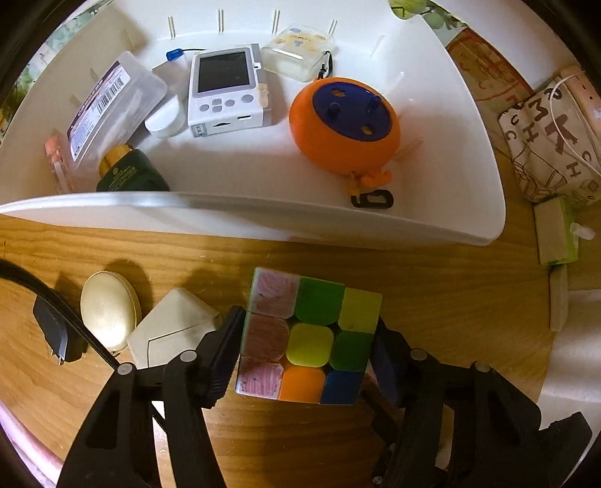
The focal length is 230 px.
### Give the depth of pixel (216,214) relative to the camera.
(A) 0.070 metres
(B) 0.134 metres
A

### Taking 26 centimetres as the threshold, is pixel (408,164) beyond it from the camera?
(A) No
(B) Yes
A

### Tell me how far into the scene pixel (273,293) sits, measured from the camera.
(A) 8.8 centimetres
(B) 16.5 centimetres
A

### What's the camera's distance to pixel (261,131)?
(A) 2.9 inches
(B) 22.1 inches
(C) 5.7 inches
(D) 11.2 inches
C

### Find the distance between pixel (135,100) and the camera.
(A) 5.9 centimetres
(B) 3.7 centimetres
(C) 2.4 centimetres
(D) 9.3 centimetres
D

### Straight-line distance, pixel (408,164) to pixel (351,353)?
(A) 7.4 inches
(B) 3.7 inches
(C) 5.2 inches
C

